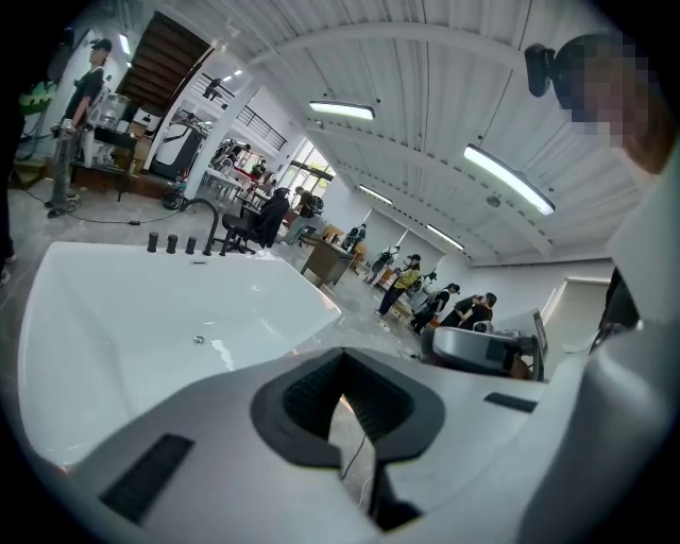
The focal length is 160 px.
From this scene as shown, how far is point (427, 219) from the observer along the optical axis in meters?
3.887

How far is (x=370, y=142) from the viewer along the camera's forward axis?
2259mm

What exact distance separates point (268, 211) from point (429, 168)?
242.1 cm

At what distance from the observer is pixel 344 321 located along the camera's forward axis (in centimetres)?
219.8

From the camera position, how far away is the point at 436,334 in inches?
4.29

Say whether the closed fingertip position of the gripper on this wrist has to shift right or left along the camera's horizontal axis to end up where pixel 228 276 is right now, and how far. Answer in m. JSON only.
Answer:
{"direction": "left", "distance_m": 0.651}

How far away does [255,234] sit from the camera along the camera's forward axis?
1723 millimetres

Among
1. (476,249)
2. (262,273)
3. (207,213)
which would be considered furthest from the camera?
(476,249)

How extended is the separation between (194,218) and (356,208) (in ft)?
12.551

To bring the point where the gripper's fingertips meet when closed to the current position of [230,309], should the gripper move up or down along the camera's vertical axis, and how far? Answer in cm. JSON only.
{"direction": "down", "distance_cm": 19.3}

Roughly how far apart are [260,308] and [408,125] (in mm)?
2720

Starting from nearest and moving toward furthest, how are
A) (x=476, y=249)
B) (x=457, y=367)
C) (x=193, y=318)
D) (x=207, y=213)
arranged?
1. (x=457, y=367)
2. (x=193, y=318)
3. (x=207, y=213)
4. (x=476, y=249)

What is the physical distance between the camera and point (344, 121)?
223.9 centimetres

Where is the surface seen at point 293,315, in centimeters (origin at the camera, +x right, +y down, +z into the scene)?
(-32.4, 30.9, 106.9)

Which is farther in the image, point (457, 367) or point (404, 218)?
point (404, 218)

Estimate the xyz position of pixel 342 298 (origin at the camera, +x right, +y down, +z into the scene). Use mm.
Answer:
(34, 481, 2778)

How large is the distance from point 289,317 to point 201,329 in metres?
0.560

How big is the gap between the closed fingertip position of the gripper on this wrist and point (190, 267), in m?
0.887

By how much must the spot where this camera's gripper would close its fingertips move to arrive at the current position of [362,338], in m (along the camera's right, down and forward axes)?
(0.290, 0.861, 1.949)

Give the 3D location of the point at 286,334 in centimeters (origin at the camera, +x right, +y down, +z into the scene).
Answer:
(-37.3, 43.9, 103.5)

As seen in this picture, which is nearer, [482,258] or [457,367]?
[457,367]

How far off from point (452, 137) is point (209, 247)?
2581 millimetres

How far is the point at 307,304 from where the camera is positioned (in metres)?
1.076

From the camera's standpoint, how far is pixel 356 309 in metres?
2.687

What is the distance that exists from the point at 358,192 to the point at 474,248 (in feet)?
11.250

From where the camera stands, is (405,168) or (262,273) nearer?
(262,273)

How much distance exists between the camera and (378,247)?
4478mm
